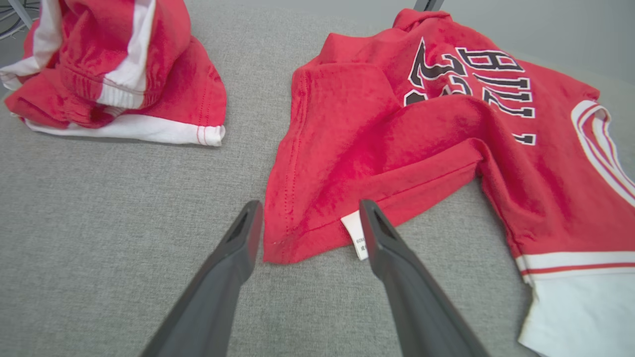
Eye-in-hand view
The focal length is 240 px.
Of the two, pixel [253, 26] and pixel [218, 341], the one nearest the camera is pixel [218, 341].
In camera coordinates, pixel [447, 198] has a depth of 0.188 metres.
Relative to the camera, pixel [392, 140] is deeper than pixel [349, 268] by 0.030 metres.
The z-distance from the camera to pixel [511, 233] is 0.175 metres.
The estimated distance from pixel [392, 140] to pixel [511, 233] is 0.109 metres.
